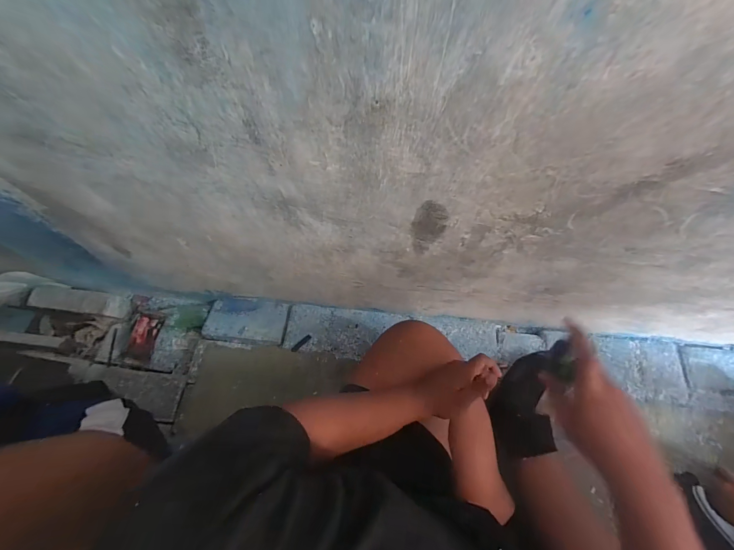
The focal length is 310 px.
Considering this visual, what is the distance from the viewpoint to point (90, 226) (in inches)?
24.24

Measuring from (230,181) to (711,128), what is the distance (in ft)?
1.711

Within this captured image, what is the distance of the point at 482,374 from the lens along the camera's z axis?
502 mm

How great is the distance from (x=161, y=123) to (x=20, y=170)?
31.1cm

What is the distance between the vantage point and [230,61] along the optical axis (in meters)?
0.284

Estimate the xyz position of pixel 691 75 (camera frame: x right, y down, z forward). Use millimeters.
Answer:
(257, -158, 248)

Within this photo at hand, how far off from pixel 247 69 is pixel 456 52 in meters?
0.187

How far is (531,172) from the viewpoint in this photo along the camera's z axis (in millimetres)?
352

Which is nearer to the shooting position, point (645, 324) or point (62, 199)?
point (62, 199)

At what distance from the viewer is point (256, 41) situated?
267mm

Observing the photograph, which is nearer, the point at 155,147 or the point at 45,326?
the point at 155,147

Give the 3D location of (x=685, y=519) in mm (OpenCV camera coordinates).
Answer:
(312, 240, 307)

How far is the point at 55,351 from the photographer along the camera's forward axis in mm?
807

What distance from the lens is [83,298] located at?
0.888 meters

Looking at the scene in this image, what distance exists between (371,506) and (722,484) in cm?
79.4

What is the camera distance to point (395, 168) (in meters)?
0.377

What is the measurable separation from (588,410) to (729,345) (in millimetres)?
720

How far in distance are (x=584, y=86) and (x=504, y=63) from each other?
73 mm

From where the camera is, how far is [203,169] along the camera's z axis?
41.8 cm

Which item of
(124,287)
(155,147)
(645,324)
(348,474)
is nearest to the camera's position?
(348,474)

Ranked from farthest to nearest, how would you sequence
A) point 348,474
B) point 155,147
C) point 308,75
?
point 155,147
point 348,474
point 308,75

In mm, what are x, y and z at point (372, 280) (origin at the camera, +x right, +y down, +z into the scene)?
(11, 10, 651)

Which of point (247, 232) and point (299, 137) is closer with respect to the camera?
point (299, 137)
